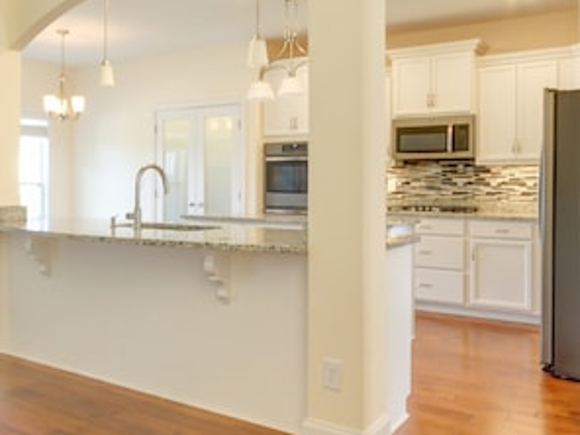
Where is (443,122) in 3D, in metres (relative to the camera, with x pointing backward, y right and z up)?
(-5.79, 1.45, 0.92)

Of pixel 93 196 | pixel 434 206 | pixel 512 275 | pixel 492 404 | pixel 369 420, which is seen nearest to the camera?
pixel 369 420

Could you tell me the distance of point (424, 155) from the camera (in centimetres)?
589

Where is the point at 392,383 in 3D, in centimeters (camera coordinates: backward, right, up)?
(-293, 48, -79)

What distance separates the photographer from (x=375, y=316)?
8.71 feet

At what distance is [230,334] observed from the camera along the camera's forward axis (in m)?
3.00

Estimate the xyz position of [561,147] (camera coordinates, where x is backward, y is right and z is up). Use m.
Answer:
(-3.81, 1.66, 0.44)

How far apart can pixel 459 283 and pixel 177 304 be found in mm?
3106

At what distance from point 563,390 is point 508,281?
177cm

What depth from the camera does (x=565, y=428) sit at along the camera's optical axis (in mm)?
3034

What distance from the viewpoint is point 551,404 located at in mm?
3349

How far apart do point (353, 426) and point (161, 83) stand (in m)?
5.62

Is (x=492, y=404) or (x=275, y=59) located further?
(x=275, y=59)

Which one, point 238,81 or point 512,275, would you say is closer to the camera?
point 512,275

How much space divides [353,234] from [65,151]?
21.1ft

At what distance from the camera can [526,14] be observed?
564cm

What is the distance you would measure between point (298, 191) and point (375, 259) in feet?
12.2

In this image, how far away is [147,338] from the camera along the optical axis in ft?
10.8

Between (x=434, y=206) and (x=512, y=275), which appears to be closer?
(x=512, y=275)

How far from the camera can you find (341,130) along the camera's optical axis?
2534 mm

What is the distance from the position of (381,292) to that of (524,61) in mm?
3701

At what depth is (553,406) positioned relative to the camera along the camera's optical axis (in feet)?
10.9

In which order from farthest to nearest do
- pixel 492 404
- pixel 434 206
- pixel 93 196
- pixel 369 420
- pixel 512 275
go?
pixel 93 196, pixel 434 206, pixel 512 275, pixel 492 404, pixel 369 420
